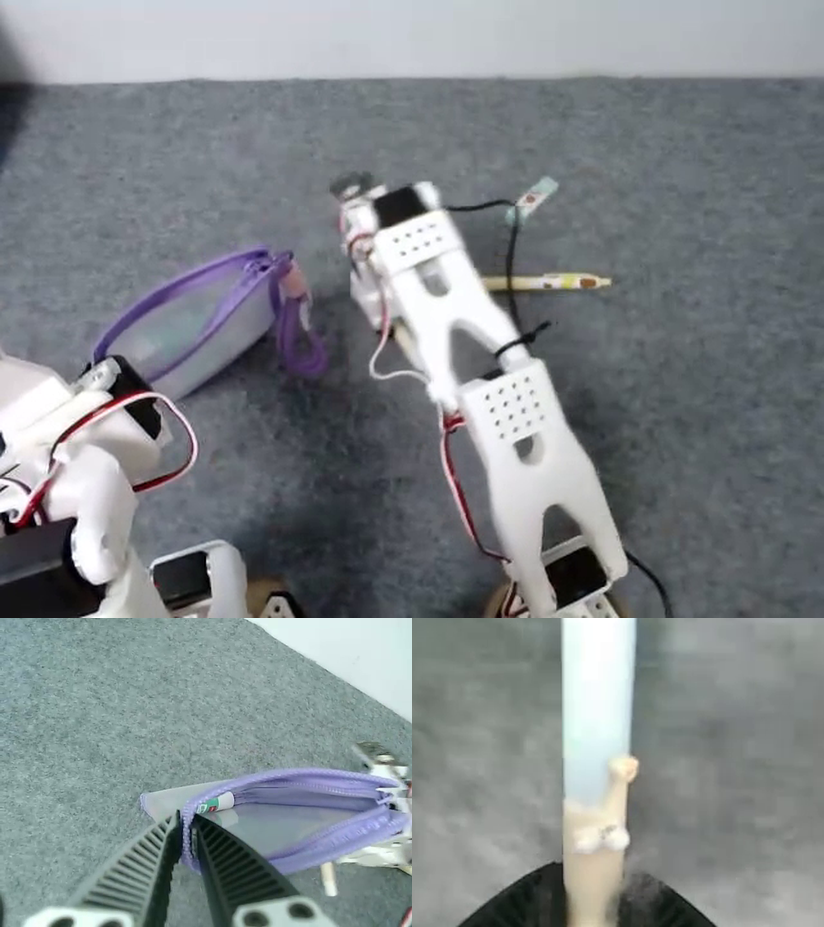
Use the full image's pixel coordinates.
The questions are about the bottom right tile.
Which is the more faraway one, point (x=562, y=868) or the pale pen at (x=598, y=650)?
Point (x=562, y=868)
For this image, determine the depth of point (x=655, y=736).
10.8 cm
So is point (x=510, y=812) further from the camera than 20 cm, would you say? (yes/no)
No
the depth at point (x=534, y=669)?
10.3 cm
